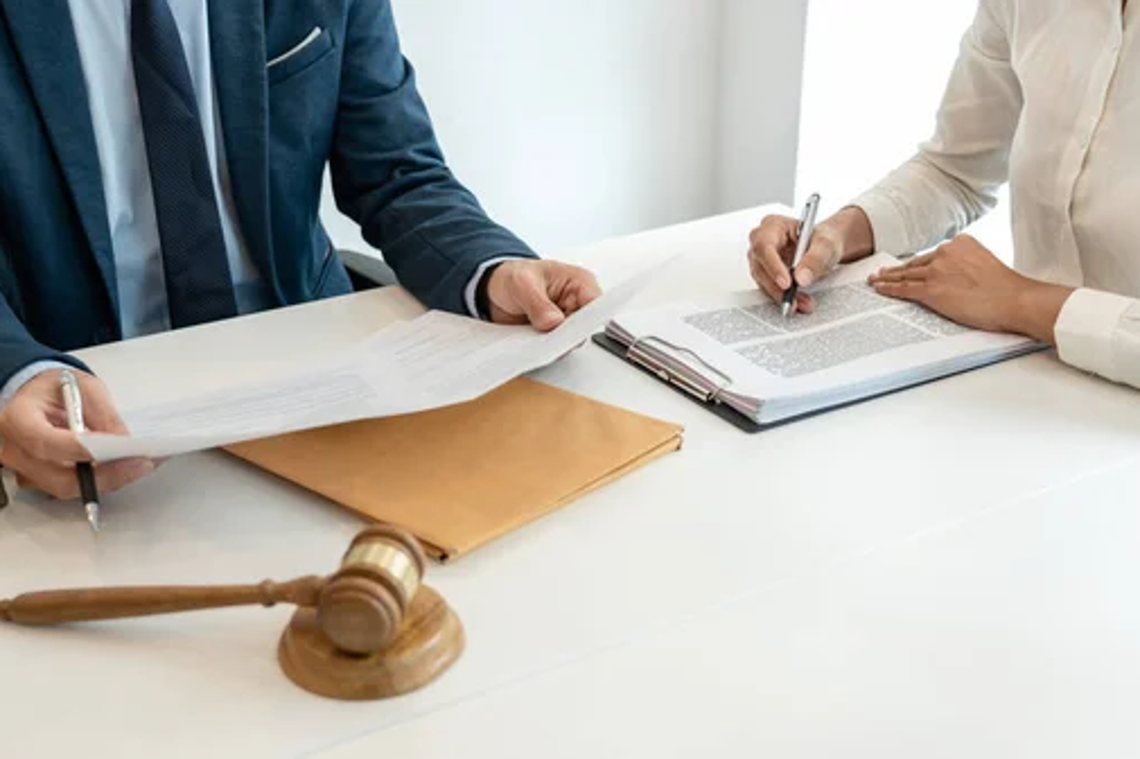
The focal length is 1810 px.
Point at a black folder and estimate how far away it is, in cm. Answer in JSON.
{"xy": [730, 409], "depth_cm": 142.0}
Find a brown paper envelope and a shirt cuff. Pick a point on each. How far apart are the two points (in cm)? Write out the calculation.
Brown paper envelope: pixel (470, 459), depth: about 132.6 cm
Shirt cuff: pixel (1091, 330), depth: about 145.5 cm
Offset in the image plane: about 50.8 cm
Depth offset = 145.5 - 132.6 = 12.9 cm
Distance = sqrt(offset in the image plane^2 + depth offset^2) = sqrt(50.8^2 + 12.9^2) = 52.4 cm
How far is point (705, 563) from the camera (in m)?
1.217
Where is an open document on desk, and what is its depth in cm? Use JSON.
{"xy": [366, 380], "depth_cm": 139.6}
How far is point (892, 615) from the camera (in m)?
1.166
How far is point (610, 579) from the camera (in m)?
1.204
